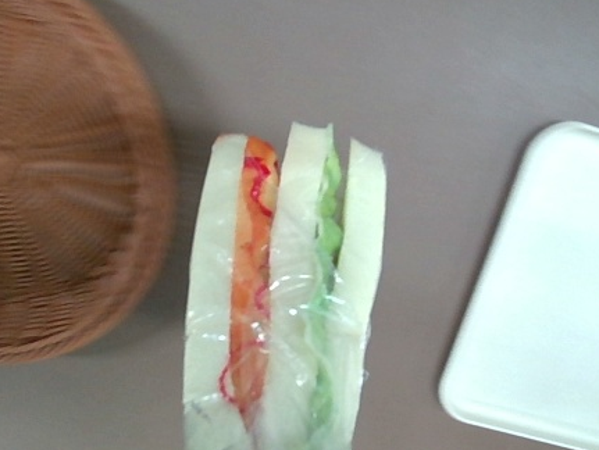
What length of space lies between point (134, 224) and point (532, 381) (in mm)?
355

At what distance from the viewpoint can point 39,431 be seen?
50.9 centimetres

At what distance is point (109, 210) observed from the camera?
435 mm

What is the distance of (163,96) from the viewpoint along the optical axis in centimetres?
42.2

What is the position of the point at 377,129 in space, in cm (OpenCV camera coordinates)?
(6.0, -7.2, 41.0)

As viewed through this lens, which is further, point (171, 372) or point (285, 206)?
point (171, 372)

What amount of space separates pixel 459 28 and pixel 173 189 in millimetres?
248

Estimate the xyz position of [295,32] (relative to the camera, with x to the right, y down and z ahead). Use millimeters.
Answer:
(-2, -139, 401)

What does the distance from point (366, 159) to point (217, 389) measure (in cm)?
7.9

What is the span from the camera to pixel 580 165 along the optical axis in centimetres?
39.5

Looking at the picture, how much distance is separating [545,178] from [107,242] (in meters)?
0.346

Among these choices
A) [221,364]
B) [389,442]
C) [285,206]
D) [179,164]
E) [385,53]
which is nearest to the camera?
[221,364]

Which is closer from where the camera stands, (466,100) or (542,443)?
(466,100)

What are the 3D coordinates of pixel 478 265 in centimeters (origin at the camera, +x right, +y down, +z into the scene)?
(14.6, 3.3, 42.6)

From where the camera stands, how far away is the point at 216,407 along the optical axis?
0.377 ft

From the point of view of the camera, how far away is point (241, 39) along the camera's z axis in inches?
15.99

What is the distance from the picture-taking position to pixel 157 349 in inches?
18.69

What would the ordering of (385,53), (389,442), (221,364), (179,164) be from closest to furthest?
(221,364) → (385,53) → (179,164) → (389,442)

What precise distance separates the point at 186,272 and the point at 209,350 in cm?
34.0

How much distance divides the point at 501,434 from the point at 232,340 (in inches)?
16.62

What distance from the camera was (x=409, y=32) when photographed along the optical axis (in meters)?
0.392

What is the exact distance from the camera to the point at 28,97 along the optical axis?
41.9cm

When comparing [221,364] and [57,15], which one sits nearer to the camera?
[221,364]
